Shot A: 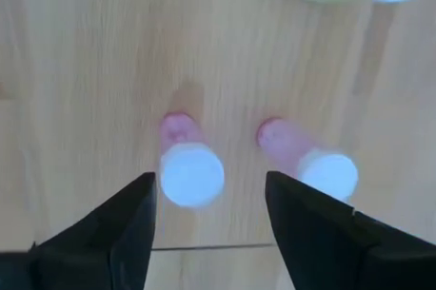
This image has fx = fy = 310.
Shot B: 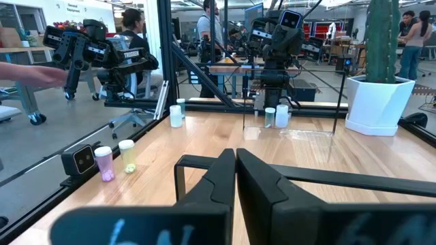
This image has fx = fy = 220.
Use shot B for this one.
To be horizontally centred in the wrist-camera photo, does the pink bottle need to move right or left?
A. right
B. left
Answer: A.
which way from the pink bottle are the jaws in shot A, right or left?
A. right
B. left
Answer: B.
